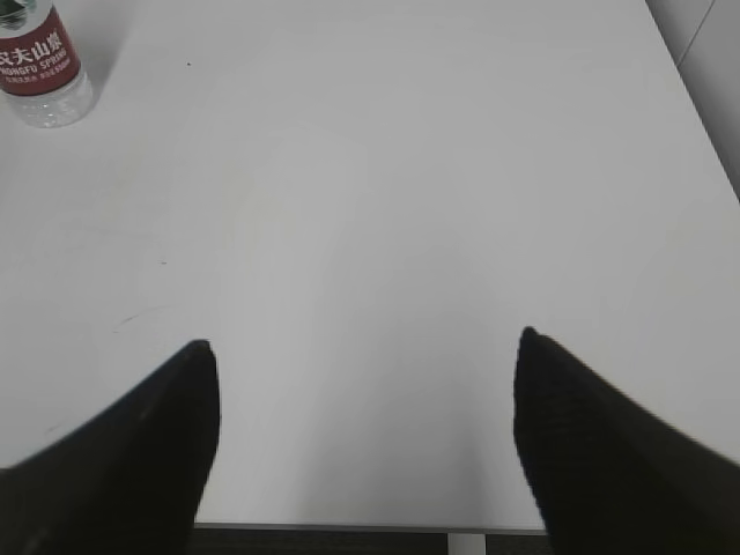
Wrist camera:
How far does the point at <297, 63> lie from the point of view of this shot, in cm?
It's roughly 52.3 centimetres from the lens.
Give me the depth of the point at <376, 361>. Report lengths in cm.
The depth is 35.7 centimetres.
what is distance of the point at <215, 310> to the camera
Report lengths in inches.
14.7 inches.
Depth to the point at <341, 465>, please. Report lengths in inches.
Somewhere near 12.6 inches.
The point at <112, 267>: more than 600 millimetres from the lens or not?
No.
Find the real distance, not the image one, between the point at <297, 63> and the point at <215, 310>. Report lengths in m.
It comes to 0.263 metres.
